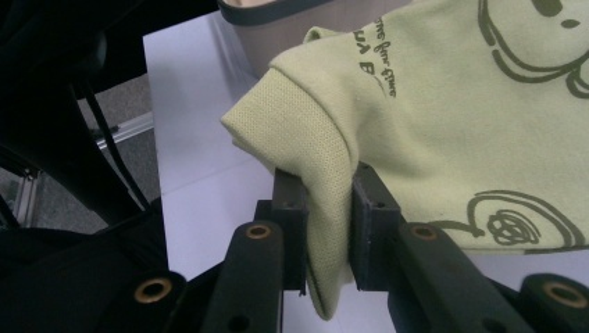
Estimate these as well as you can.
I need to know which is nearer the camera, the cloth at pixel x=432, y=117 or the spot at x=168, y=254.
cloth at pixel x=432, y=117
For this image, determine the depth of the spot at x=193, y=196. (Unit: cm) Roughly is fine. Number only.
26
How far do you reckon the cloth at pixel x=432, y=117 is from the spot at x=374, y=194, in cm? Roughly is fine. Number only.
7
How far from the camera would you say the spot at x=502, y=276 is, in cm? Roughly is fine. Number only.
19
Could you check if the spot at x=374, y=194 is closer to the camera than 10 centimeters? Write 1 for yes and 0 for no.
1
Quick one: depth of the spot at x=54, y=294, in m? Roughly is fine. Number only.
0.23
